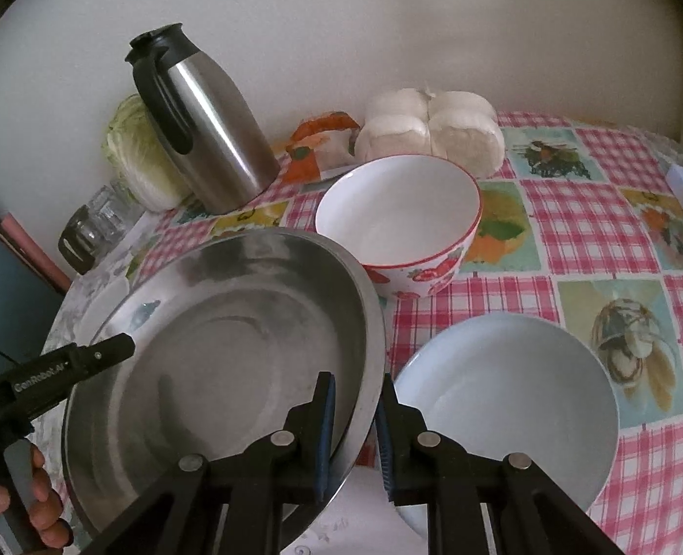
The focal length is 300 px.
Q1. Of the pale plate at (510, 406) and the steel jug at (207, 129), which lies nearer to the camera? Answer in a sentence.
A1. The nearer one is the pale plate.

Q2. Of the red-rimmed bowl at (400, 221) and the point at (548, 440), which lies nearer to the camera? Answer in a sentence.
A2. The nearer one is the point at (548, 440).

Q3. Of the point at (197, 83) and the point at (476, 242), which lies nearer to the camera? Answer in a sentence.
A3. The nearer one is the point at (476, 242).

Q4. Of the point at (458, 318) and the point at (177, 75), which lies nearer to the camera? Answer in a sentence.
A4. The nearer one is the point at (458, 318).

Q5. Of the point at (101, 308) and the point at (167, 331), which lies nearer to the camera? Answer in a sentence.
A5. The nearer one is the point at (167, 331).

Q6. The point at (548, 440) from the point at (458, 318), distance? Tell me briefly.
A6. Estimated: 10.5 cm.

